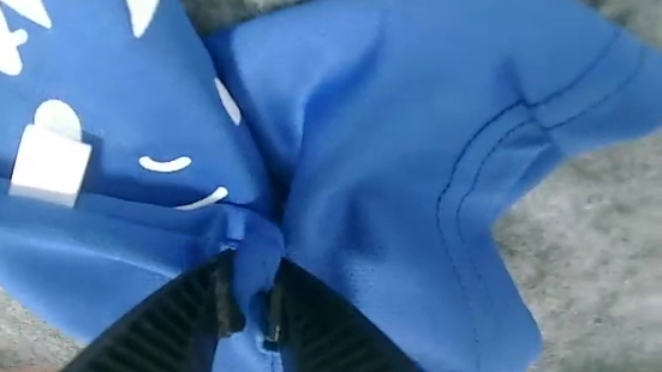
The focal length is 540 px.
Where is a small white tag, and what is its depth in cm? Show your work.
Pixel: (52, 161)
Endpoints: (17, 158), (83, 175)
Size in the image = √((83 - 17)² + (175 - 158)²) = 68 px
True size ≈ 1.5 cm
Depth = focal length · true size / size in the image = 540 · 1.5 / 68 = 11.9 cm
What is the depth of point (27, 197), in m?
0.128
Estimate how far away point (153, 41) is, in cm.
10.7
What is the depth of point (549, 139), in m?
0.117
